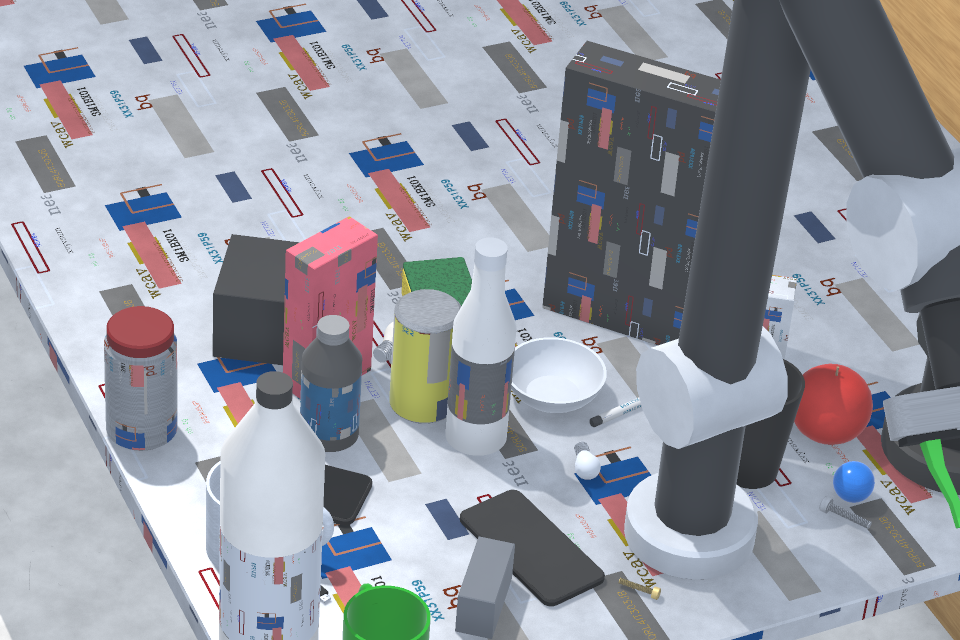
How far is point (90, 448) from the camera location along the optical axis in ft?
12.102

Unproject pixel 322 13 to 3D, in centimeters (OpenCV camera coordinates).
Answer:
(-18.5, -36.0, 337.8)

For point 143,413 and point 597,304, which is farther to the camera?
point 597,304

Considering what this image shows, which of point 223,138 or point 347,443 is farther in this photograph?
point 223,138

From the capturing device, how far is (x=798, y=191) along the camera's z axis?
3.158 meters

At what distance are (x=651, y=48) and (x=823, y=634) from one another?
74.8 cm

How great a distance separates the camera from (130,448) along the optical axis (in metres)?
2.750

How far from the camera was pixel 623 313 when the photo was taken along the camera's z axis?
2927 mm

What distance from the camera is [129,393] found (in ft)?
8.882

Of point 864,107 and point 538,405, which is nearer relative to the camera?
point 864,107

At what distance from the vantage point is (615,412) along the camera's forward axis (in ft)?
9.297

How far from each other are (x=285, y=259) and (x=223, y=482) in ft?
1.643

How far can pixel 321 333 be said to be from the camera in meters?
2.706

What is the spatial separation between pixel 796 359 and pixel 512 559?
457 millimetres

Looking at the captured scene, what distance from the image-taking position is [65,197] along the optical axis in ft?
10.061

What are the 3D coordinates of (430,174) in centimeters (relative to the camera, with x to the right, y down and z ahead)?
(-5.4, -15.9, 314.0)

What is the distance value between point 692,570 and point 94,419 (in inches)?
23.67
